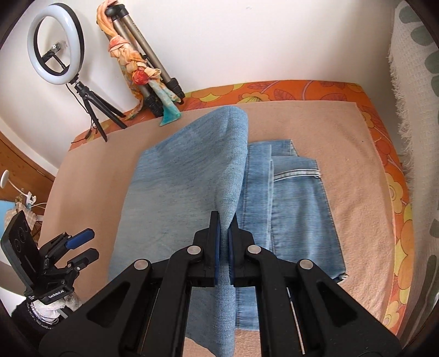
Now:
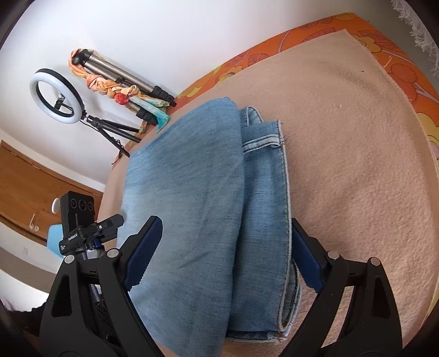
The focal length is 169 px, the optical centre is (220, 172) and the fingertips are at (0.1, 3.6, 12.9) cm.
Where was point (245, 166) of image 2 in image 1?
[288, 184]
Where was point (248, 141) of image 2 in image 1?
[297, 168]
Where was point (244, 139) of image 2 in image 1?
[290, 165]
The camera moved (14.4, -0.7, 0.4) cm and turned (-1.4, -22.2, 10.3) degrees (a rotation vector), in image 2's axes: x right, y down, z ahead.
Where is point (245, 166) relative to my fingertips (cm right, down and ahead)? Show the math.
In image 1: (288, 184)
Lens distortion: too large to triangulate
Estimated depth ≈ 14.1 cm
Right of the camera = (x - centre x) × depth / focal length = (245 - 220) × 14.1 / 169 = 2.1 cm
Down from the camera = (y - centre y) × depth / focal length = (166 - 172) × 14.1 / 169 = -0.5 cm
Offset = (right, down, depth) - fingertips = (2.1, -0.5, 14.1) - (0.1, 3.6, 12.9) = (2.0, -4.1, 1.2) cm
Is that point where the fingertips would close? no
